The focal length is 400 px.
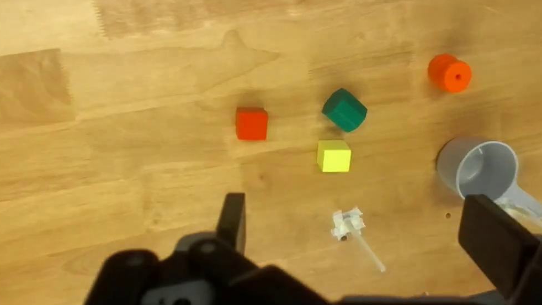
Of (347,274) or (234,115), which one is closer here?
(234,115)

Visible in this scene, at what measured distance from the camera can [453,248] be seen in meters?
0.602

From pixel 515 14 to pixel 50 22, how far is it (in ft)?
1.785

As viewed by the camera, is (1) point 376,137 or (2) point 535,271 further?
(1) point 376,137

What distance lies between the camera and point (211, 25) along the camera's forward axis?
0.449 metres

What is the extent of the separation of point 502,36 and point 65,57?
52.1 cm

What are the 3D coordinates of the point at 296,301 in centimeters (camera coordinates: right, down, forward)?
(0.5, 3.2, 8.5)

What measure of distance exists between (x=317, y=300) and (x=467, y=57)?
0.517 m

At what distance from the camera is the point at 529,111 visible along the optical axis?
55.8cm

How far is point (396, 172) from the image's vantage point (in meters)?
0.546

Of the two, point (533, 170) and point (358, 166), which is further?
point (533, 170)

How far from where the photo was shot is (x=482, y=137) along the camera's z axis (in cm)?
53.0

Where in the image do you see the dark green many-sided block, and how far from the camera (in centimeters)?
(344, 109), 46.5 centimeters

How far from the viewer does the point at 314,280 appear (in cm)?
57.2

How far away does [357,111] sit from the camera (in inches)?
18.50

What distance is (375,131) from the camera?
1.714ft

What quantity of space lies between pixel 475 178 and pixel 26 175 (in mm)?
567

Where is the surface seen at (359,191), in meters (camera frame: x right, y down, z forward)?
(0.120, 0.053, 0.544)

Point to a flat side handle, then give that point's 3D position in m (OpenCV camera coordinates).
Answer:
(530,201), at (0.349, 0.066, 0.540)

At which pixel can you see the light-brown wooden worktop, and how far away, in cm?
(170, 93), 46.1 cm
